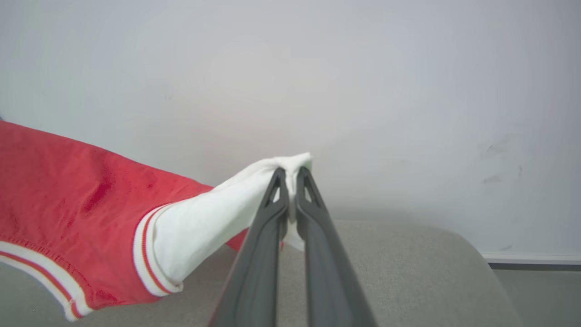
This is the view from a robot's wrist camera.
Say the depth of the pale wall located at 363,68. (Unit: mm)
Approximately 429 mm
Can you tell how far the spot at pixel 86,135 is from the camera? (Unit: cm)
Approximately 65.6 cm
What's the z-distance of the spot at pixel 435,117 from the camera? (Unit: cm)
Approximately 45.4 cm
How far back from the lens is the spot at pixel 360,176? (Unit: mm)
Approximately 563 mm
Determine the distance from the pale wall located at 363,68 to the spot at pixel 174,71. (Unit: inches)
Approximately 16.1 in
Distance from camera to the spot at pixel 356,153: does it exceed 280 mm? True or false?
True
